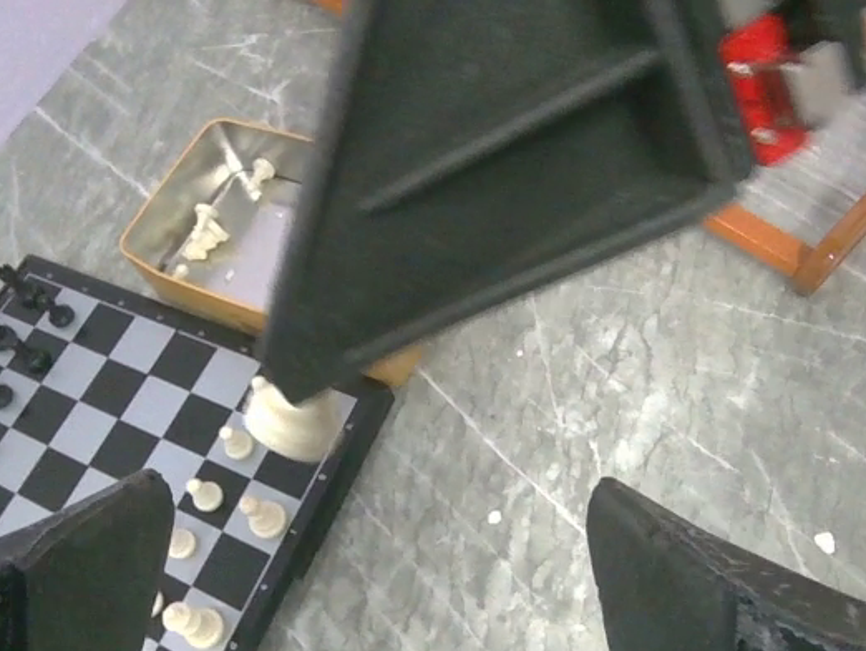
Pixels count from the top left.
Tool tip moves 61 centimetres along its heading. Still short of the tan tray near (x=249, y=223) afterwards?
no

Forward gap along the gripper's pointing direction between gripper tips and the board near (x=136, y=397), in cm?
18.9 centimetres

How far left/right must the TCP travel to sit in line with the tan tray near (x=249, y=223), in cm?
left 10.3 centimetres

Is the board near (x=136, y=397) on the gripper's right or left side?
left

